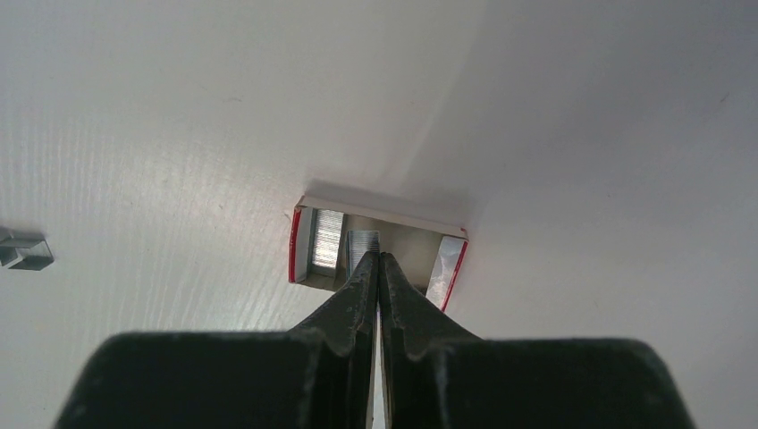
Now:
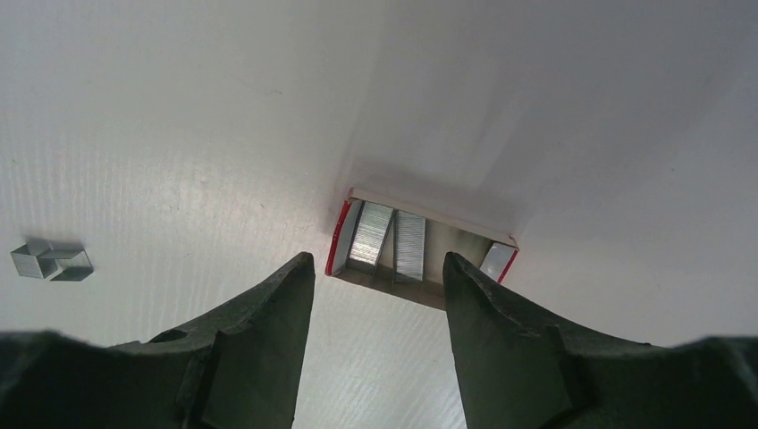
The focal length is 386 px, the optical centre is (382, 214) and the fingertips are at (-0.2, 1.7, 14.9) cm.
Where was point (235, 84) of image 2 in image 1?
[195, 90]
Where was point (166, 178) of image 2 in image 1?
[128, 175]
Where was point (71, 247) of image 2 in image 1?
[32, 236]
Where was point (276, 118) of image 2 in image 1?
[234, 125]
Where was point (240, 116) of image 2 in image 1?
[200, 121]
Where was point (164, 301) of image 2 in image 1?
[123, 294]
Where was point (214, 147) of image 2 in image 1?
[175, 148]
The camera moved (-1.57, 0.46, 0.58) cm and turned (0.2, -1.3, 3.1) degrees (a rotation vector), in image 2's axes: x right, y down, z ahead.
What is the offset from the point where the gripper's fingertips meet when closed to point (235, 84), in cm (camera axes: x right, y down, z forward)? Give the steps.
In image 1: (195, 90)
Lens distortion: small
Corrected for the turn = (195, 90) rotated by (-0.2, 1.3, -3.1) degrees = (200, 103)
Parallax in x = 200 - 235 = -35 px
Pixels from centre = 200 - 382 = -182 px
Depth = (focal length * move right - pixels from centre * move ahead) / parallax = (386 * (-1.57) - (-182) * 0.58) / (-35) = (-606.02 - (-105.56)) / (-35) = -500.46 / (-35) = 14.3 cm
Right of the camera = (x - centre x) * depth / focal length = (235 - 382) * 14.3 / 386 = -5.4 cm
Down from the camera = (y - centre y) * depth / focal length = (84 - 214) * 14.3 / 386 = -4.8 cm
From the fingertips = (right, down, depth) - fingertips = (-5.4, -4.8, 14.3) - (-0.2, 1.7, 14.9) = (-5.2, -6.5, -0.6) cm
Between the fingers? no
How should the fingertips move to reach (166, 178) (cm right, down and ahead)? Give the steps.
In image 1: (128, 175)
Lens distortion: small, but the point shifts too little to triangulate reliably
Estimated depth ~ 15.7 cm
Right of the camera = (x - centre x) * depth / focal length = (166 - 382) * 15.7 / 386 = -8.8 cm
Down from the camera = (y - centre y) * depth / focal length = (178 - 214) * 15.7 / 386 = -1.5 cm
From the fingertips = (right, down, depth) - fingertips = (-8.8, -1.5, 15.7) - (-0.2, 1.7, 14.9) = (-8.6, -3.2, 0.8) cm
Between the fingers? no
